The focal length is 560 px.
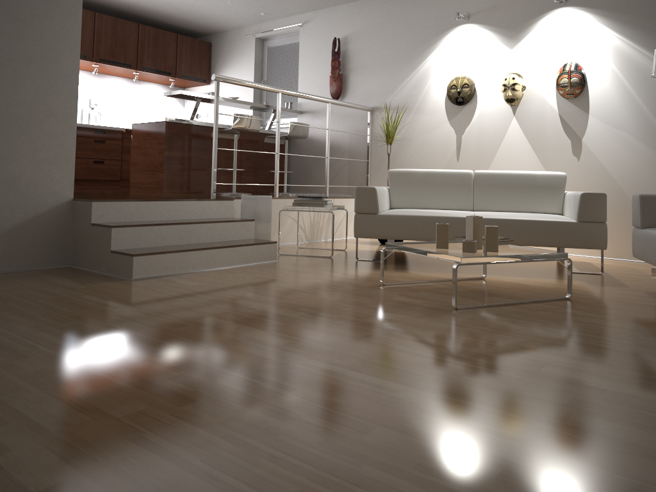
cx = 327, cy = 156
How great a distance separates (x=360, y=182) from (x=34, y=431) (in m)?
5.40

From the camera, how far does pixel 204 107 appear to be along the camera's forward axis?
8514 mm

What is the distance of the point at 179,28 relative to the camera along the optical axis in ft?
26.8

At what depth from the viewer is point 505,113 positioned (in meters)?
5.53

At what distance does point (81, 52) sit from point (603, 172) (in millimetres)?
5961

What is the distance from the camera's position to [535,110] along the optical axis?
5342mm

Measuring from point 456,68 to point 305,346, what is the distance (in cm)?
442

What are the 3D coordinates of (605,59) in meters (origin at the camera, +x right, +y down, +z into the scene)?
(2.46, -0.86, 4.97)

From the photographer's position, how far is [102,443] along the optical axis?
125cm

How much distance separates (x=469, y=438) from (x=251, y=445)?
1.67 ft

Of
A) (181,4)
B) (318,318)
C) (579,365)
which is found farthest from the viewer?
(181,4)

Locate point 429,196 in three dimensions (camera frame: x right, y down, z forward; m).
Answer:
(0.86, 0.34, 4.74)

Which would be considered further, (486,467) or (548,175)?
(548,175)

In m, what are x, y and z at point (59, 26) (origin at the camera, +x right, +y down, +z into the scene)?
(-1.78, -0.86, 3.72)

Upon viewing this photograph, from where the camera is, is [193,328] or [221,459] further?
[193,328]

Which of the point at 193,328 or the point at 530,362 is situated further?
the point at 193,328

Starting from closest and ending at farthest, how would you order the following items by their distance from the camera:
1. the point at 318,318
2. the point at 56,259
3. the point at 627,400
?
the point at 627,400 < the point at 318,318 < the point at 56,259

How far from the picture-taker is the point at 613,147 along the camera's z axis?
4.89 meters

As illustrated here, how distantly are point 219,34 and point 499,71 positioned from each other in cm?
445

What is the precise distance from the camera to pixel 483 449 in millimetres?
1268

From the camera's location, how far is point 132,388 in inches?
62.4

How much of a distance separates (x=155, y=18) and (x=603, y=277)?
634 centimetres

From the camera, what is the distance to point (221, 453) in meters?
1.22
